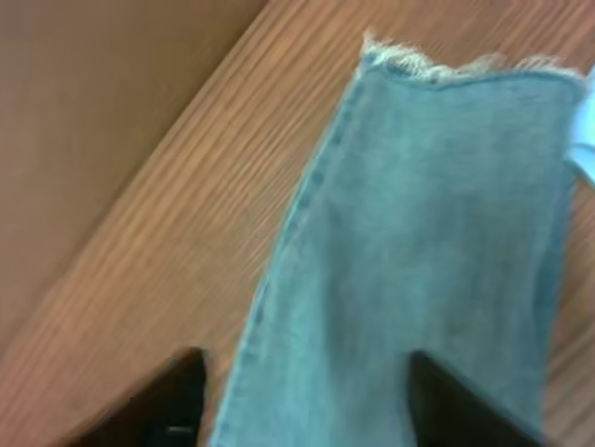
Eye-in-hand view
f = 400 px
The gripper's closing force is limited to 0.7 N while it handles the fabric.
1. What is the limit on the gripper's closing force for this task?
0.7 N
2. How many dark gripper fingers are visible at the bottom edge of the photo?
Two gripper fingers
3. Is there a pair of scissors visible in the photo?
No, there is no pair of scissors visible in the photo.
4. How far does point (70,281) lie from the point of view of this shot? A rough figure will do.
0.30 metres.
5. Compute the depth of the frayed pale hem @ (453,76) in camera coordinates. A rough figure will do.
0.22 metres.
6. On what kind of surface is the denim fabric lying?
The denim fabric is lying on a brown surface with a wood-grain appearance.
